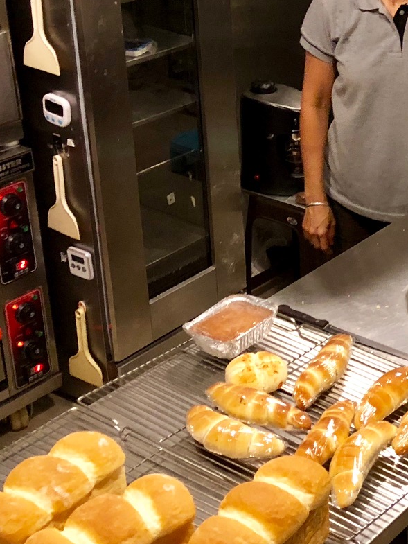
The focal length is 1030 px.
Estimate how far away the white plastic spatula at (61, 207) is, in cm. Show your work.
Endpoints: (57, 153), (76, 239)
Actual size ≈ 23.4 cm
Size in pixels = √((76 − 57)² + (239 − 153)²) = 88 px
Depth = focal length × actual size / size in pixels = 1030 × 23.4 / 88 = 273.9 cm
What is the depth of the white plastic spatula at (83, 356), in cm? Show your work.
Endpoints: (78, 302), (99, 387)
Actual size ≈ 24.8 cm
Size in pixels = √((99 − 78)² + (387 − 302)²) = 88 px
Depth = focal length × actual size / size in pixels = 1030 × 24.8 / 88 = 290.3 cm
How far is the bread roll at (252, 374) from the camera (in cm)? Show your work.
Endpoints: (228, 363), (287, 377)
Actual size ≈ 9.6 cm
Size in pixels = √((287 − 228)² + (377 − 363)²) = 61 px
Depth = focal length × actual size / size in pixels = 1030 × 9.6 / 61 = 162.1 cm
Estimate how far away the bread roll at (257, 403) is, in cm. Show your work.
Endpoints: (206, 390), (310, 427)
Actual size ≈ 16.6 cm
Size in pixels = √((310 − 206)² + (427 − 390)²) = 110 px
Depth = focal length × actual size / size in pixels = 1030 × 16.6 / 110 = 155.4 cm
